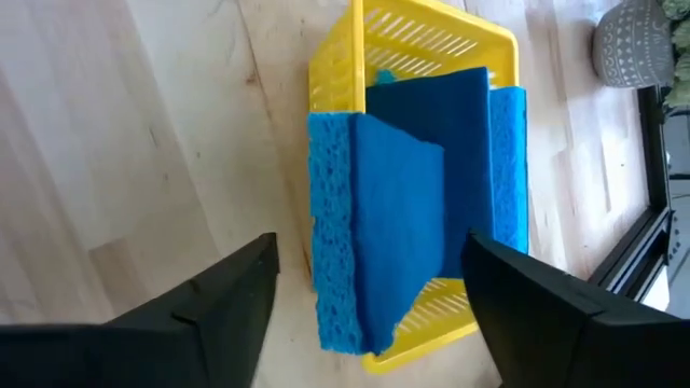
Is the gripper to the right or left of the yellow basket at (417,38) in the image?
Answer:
left
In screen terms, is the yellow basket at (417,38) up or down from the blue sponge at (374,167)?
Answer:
up
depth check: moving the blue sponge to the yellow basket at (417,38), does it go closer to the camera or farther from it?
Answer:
farther
